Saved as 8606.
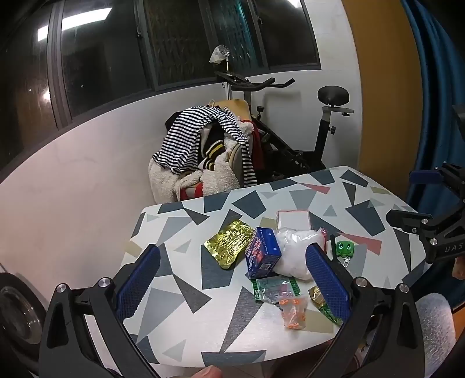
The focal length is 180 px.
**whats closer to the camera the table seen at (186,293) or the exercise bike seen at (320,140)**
the table

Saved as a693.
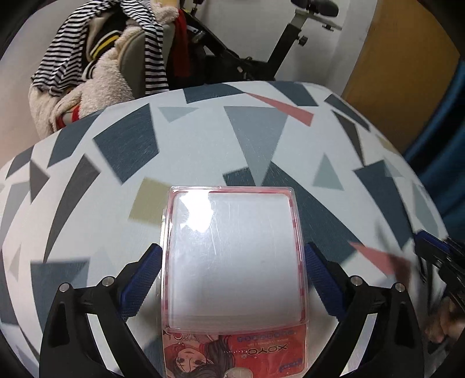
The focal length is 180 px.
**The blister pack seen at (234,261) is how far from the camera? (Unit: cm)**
11.0 cm

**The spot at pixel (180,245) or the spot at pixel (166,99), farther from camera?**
the spot at pixel (166,99)

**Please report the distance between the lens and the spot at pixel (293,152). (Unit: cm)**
21.4 cm

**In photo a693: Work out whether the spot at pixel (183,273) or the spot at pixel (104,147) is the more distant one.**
the spot at pixel (104,147)

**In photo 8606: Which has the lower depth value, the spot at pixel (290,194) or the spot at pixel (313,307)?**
the spot at pixel (313,307)

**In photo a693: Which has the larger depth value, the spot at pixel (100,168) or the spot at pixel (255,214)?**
the spot at pixel (100,168)

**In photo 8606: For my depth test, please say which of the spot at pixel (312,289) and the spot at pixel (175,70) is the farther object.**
the spot at pixel (175,70)

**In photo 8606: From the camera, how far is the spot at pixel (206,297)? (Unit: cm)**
34.5 cm

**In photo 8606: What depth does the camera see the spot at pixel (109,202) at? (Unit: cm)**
93.2 cm

